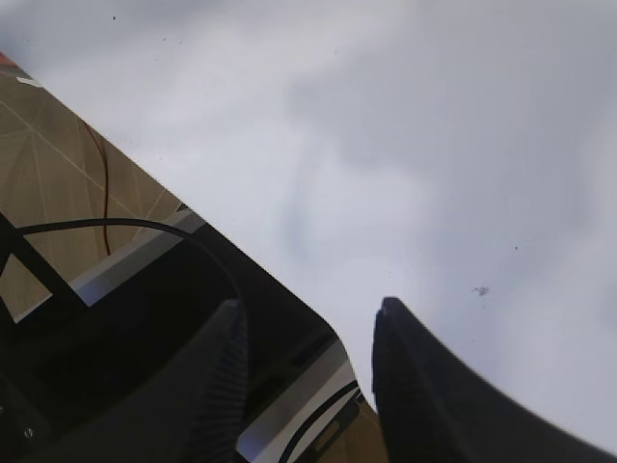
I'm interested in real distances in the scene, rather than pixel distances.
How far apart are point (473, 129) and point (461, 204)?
41 millimetres

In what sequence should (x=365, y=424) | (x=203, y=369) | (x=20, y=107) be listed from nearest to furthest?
(x=203, y=369) → (x=365, y=424) → (x=20, y=107)

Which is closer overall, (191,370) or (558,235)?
(191,370)

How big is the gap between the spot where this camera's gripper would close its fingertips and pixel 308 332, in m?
0.615

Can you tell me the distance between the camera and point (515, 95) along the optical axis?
9.89 inches

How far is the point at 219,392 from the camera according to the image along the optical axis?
0.291 ft

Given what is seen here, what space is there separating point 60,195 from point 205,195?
48.98 inches

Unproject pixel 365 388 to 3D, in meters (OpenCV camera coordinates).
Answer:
(0.033, 0.104, 0.282)

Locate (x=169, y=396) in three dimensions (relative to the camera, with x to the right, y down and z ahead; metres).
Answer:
(-0.022, 0.029, 0.076)

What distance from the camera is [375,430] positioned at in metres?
1.079

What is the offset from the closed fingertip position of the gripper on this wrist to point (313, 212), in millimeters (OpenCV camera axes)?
(3, -26, 164)

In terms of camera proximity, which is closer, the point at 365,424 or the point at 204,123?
the point at 204,123

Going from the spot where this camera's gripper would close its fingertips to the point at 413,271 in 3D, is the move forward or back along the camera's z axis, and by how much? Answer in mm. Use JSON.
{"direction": "forward", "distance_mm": 150}

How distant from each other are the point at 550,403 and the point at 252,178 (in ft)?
0.688

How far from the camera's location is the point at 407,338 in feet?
0.311

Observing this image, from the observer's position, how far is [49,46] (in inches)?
12.98

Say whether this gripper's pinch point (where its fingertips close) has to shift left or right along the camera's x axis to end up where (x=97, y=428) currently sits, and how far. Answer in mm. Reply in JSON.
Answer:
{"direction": "left", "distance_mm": 29}

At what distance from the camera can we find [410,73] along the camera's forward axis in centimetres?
26.6

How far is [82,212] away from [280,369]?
2.997 ft

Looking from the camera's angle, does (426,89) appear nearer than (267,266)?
Yes

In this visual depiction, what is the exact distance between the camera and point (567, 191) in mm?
247

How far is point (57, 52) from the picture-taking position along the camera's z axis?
32.8cm

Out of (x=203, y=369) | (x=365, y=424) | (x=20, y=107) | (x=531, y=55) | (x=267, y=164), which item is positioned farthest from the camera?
(x=20, y=107)

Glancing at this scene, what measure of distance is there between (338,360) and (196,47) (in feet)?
2.103

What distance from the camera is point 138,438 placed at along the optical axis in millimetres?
65

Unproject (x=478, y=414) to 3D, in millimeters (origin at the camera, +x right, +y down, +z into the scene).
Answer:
(25, 30, 70)

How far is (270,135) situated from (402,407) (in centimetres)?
22.0
